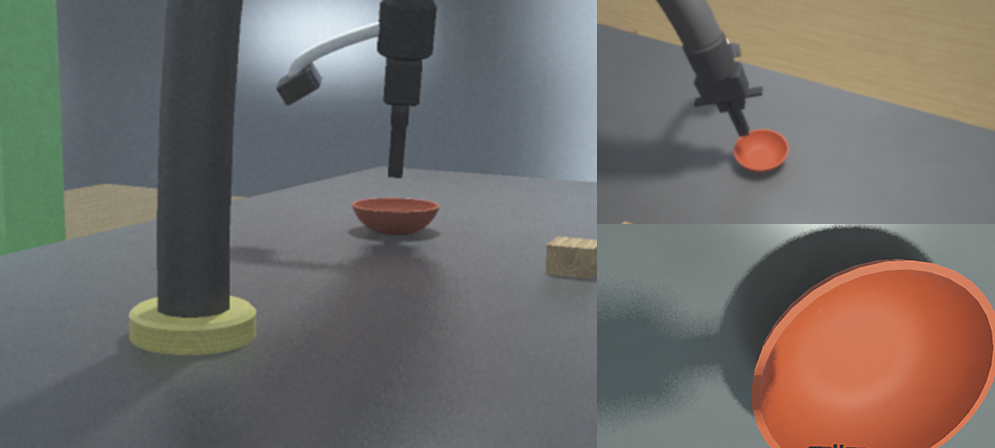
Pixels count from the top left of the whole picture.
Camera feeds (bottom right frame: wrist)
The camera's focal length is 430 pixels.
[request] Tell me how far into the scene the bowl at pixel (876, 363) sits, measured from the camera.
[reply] Estimated at 0.191 meters.
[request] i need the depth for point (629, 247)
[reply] Depth: 0.150 meters.
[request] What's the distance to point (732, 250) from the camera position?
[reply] Its depth is about 0.158 meters.
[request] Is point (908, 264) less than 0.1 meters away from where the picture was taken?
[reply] no
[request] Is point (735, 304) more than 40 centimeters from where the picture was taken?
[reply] no
